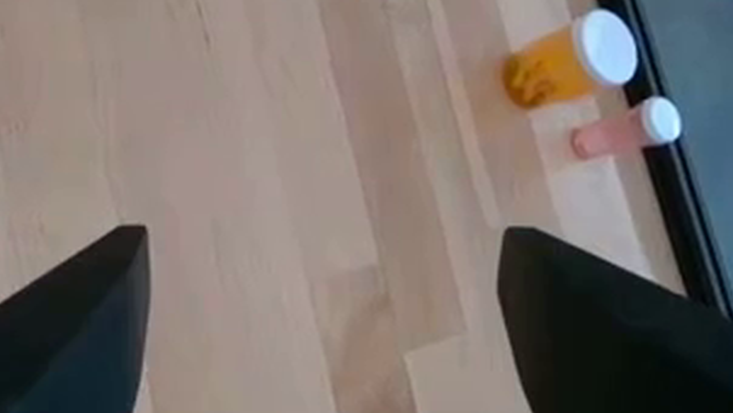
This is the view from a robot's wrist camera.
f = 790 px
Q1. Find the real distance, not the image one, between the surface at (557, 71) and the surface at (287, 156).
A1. About 17.8 cm.

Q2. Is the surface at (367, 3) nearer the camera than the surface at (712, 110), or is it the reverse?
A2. The surface at (367, 3).

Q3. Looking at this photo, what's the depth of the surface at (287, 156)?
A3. About 41.4 cm.

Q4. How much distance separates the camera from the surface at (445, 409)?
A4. About 44.2 cm.

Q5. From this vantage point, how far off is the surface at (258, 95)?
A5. About 41.0 cm.

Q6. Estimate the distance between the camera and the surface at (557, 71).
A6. About 48.6 cm.

